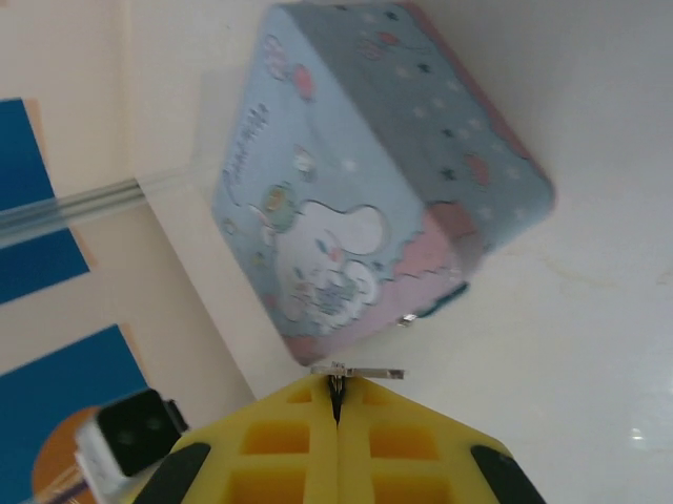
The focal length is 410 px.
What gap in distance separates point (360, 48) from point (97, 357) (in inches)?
27.80

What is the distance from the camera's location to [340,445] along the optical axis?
64 millimetres

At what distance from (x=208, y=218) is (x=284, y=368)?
0.213m

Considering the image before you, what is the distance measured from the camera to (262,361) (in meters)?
0.576

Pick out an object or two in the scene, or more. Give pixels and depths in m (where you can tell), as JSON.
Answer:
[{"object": "tiny thin silvery key", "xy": [367, 372]}, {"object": "pale blue cartoon-printed tin box", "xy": [358, 201], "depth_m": 0.160}]

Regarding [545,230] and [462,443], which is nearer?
[462,443]

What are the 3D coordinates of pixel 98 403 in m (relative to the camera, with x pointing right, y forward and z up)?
(-0.376, 0.653, -0.246)

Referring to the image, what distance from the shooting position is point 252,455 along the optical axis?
6.6cm

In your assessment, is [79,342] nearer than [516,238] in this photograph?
No

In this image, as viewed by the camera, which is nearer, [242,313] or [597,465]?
[597,465]

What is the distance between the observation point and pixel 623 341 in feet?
0.576

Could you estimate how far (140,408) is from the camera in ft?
0.779

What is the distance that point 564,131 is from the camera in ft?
0.535

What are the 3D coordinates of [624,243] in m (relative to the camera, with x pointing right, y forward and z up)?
(0.115, 0.161, 0.003)

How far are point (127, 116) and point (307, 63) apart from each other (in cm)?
60.4

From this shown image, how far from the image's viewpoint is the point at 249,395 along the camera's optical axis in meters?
0.744

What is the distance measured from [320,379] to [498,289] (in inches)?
6.23

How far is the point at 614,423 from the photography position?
193 mm
